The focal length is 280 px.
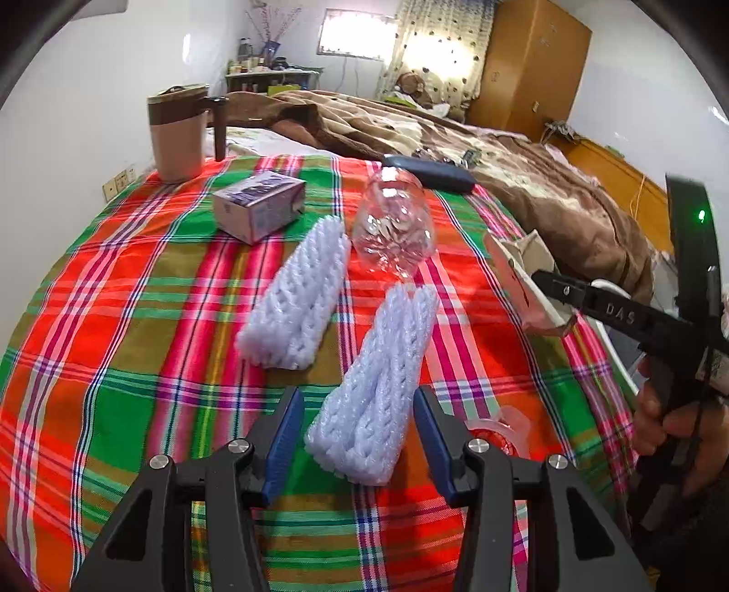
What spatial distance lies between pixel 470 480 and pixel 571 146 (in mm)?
2244

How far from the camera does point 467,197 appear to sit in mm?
355

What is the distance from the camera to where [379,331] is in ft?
0.45

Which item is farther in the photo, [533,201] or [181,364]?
[533,201]

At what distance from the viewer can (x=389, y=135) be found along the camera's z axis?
746 millimetres

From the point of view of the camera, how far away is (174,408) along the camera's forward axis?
117mm

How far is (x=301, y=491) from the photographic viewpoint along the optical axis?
106 mm

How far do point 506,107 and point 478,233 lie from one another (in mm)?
2067

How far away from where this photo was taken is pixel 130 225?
20.8cm

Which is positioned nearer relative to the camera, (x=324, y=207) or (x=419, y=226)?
(x=419, y=226)

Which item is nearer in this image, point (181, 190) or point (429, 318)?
point (429, 318)

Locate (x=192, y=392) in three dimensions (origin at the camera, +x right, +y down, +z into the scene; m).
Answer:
(-0.089, 0.038, 0.126)

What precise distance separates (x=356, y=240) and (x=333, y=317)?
0.06 m

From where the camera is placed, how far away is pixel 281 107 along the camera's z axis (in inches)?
25.14

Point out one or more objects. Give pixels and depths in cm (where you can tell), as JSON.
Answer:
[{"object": "plaid cloth", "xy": [114, 319]}, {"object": "small purple box", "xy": [260, 205], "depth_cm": 18.9}, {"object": "white foam net sleeve", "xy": [374, 387]}, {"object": "empty clear plastic bottle", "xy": [394, 230]}]

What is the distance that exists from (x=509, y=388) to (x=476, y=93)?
2.76 meters

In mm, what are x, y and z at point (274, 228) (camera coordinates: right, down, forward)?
(-72, -76, 218)

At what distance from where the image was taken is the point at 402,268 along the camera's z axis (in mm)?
191
